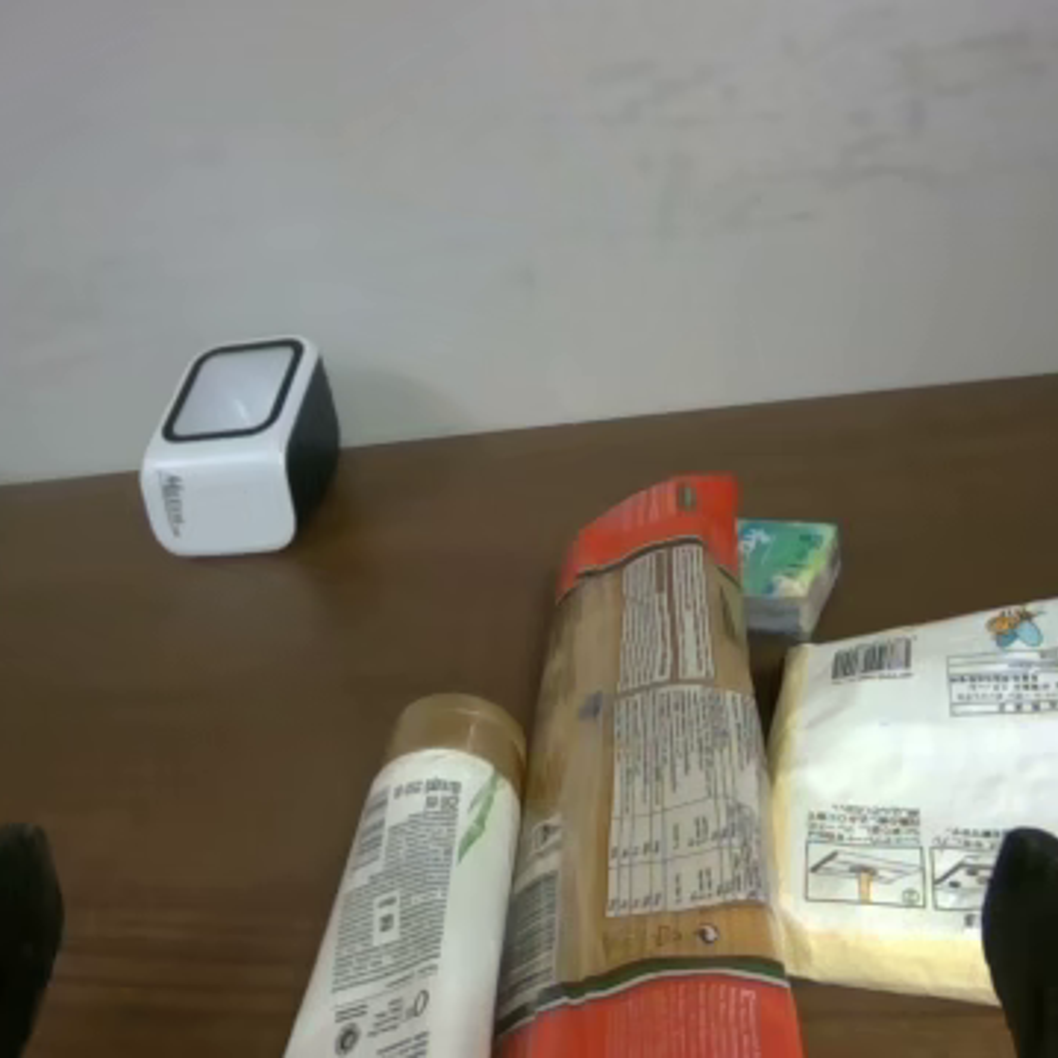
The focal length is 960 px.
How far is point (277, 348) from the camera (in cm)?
58.8
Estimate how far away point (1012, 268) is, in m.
0.55
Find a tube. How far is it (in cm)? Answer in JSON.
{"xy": [424, 903], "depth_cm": 24.9}
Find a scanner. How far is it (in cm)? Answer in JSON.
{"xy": [239, 445], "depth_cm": 52.7}
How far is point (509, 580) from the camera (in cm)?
47.7
